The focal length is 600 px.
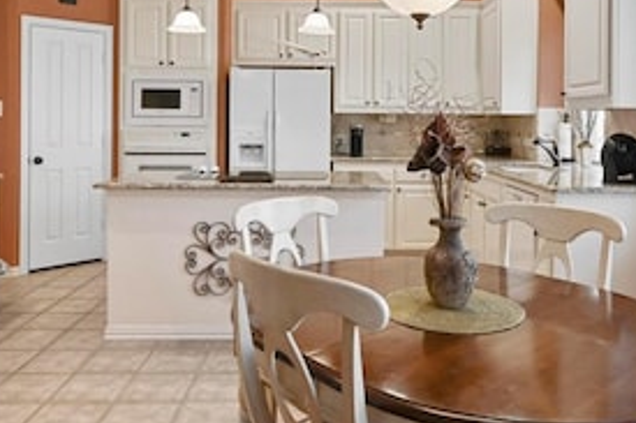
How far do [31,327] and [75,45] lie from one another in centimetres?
233

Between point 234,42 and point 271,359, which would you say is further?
point 234,42

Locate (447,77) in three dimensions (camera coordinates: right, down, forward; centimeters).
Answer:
(117, -123, 529)

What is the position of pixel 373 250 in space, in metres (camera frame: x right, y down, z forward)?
(0.30, 0.19, 3.30)

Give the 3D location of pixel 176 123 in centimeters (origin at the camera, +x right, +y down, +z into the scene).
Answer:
(-118, -77, 505)

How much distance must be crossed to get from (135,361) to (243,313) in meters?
2.01

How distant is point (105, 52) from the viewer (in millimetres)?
4952

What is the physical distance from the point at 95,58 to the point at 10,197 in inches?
50.1

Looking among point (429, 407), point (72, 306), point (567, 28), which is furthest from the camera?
point (72, 306)

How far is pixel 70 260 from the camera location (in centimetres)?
498

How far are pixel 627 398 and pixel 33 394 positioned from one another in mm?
2513

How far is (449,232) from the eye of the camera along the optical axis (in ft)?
4.96

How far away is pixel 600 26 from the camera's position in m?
2.90

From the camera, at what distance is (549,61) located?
14.7 feet

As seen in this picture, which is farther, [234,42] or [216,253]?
[234,42]

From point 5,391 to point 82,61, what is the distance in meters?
2.90

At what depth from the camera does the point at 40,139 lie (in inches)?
186

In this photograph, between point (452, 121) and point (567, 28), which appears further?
point (567, 28)

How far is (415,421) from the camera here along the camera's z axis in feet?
3.64

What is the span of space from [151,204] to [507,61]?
3062 mm

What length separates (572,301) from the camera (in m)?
1.64

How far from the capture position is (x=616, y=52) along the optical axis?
2783mm

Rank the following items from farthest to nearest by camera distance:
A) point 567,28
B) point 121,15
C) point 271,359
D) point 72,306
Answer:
point 121,15, point 72,306, point 567,28, point 271,359
